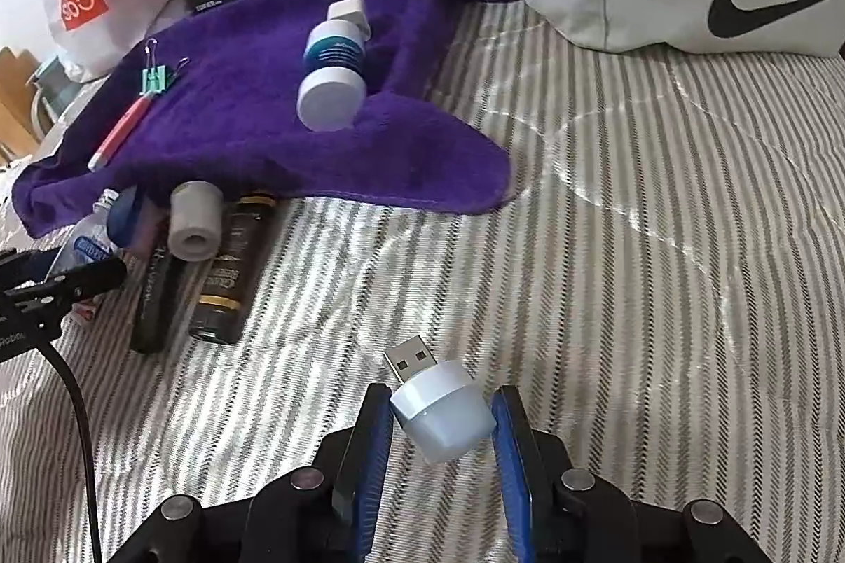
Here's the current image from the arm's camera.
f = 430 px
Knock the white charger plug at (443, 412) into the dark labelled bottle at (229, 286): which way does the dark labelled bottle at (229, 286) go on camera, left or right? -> left
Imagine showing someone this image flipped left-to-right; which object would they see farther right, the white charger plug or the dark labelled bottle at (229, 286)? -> the dark labelled bottle
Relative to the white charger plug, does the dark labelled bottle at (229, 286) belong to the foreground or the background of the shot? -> the background
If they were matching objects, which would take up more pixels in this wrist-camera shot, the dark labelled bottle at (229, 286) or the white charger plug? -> the white charger plug
